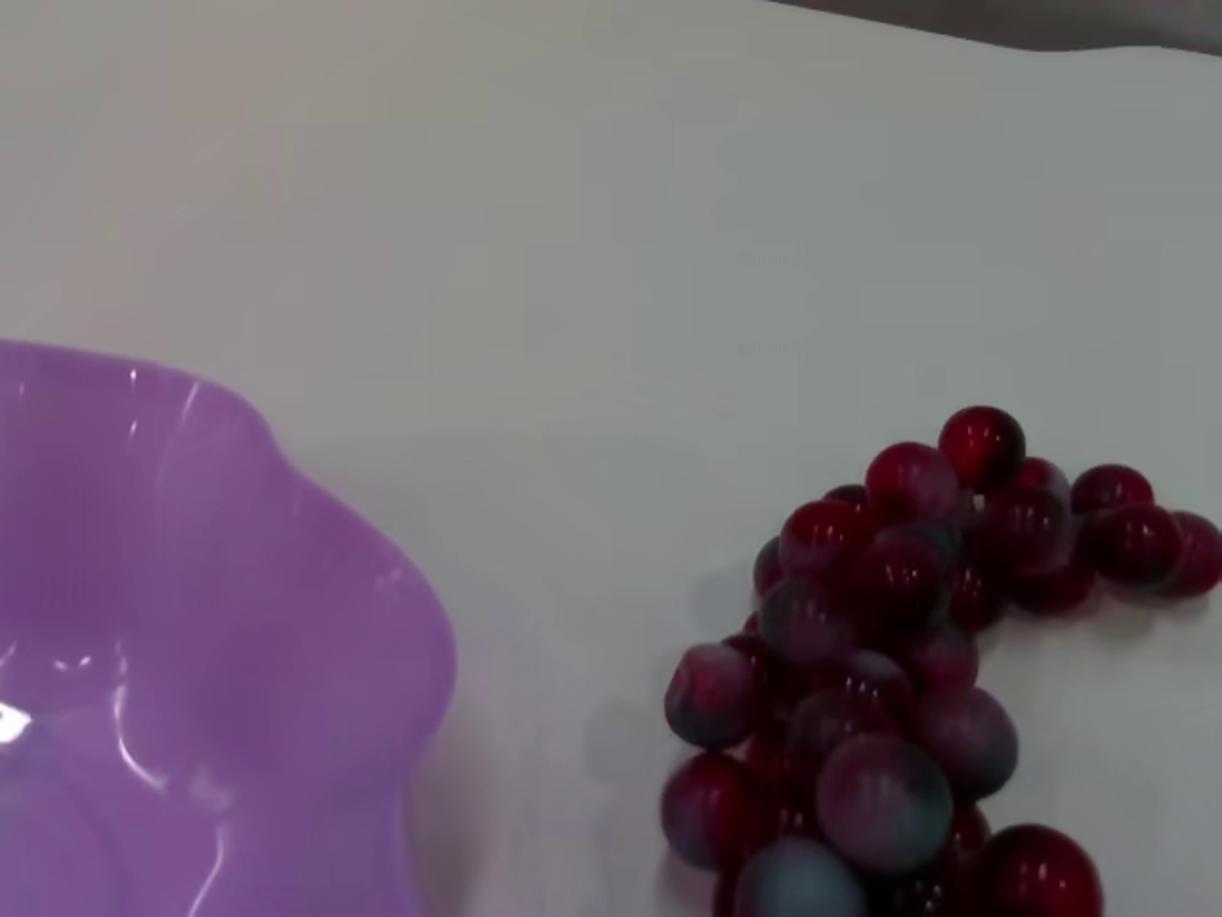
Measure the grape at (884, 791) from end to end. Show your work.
Actual span ≈ 2.0 cm
Edge pixels: (884, 736), (884, 872)
Apparent span = 872 − 736 = 136 px
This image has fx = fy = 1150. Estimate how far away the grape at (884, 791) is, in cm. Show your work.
Distance = focal length × actual span ÷ apparent span = 1150 × 2.0 ÷ 136 = 16.9 cm
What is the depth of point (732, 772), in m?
0.209
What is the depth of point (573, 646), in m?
0.255
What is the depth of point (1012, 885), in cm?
18.1
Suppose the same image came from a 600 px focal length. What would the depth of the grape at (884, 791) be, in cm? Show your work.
Distance = focal length × actual span ÷ apparent span = 600 × 2.0 ÷ 136 = 8.8 cm
